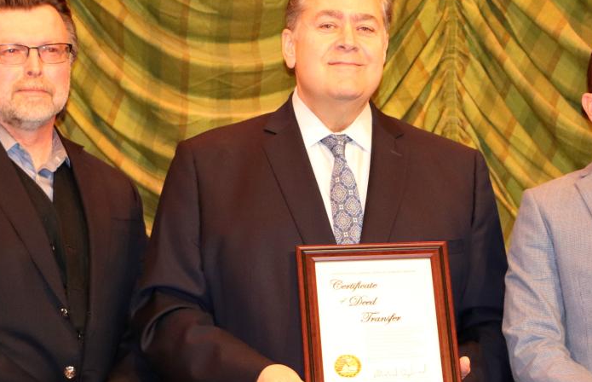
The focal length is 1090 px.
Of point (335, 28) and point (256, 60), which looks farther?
point (256, 60)

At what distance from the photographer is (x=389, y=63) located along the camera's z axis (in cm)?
447

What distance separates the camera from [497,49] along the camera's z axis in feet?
14.7

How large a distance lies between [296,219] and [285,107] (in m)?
0.44

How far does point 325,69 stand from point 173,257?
710 mm

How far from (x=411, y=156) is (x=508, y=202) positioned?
1.32 m

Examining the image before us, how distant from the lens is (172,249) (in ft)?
10.2

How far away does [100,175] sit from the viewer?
351 cm

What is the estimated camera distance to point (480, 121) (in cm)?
449

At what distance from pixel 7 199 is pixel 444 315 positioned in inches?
51.4

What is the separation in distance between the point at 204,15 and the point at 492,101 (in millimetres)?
1236

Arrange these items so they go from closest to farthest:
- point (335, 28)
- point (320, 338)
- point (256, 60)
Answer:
point (320, 338) → point (335, 28) → point (256, 60)

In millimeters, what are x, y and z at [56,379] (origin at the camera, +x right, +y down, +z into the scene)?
(-687, 539, 3150)

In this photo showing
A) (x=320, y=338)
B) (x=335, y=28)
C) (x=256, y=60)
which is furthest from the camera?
(x=256, y=60)

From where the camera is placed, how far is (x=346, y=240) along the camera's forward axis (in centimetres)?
306

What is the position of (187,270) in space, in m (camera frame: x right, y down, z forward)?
(-0.31, 0.23, 3.09)

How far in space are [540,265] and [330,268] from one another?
26.1 inches

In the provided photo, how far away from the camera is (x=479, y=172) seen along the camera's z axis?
3325 mm

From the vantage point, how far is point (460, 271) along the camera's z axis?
3148 mm

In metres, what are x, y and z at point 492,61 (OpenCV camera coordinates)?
(0.82, -0.54, 4.52)

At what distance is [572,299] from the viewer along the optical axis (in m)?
3.05

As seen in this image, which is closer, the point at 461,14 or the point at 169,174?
the point at 169,174

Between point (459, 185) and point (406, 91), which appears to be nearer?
point (459, 185)
